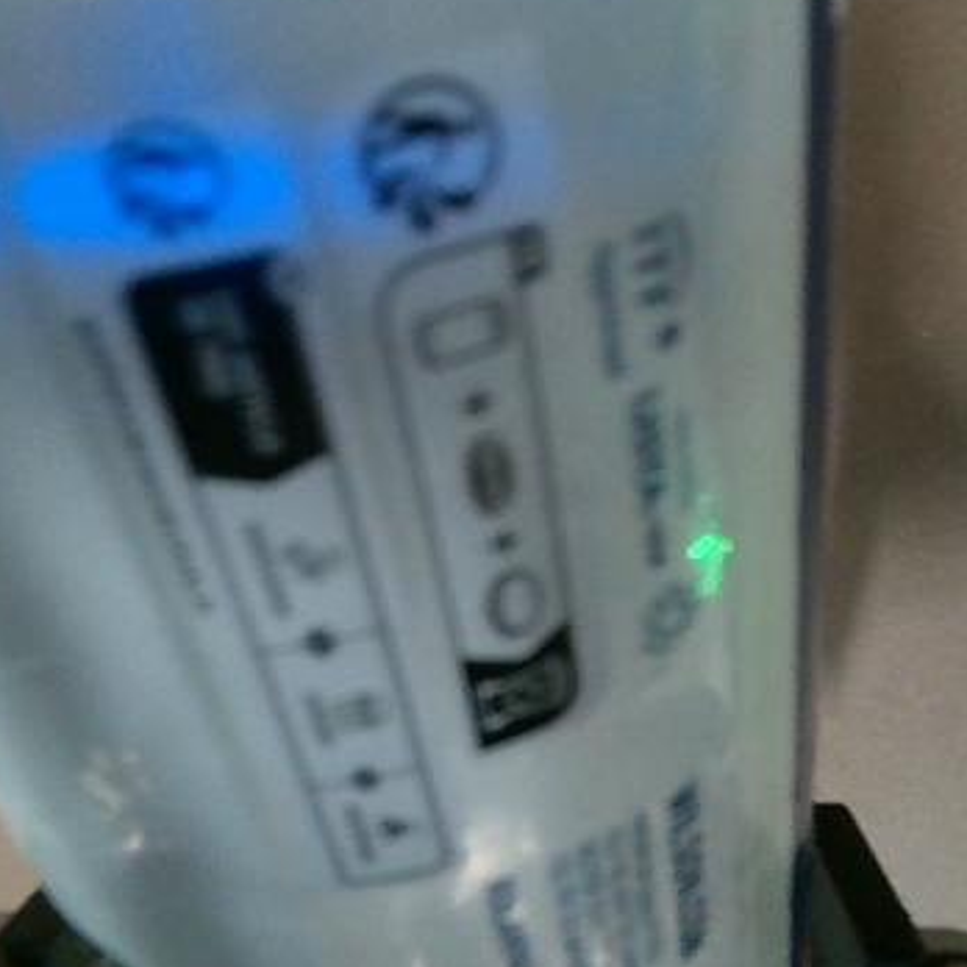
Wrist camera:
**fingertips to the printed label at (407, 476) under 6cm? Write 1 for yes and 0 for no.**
0

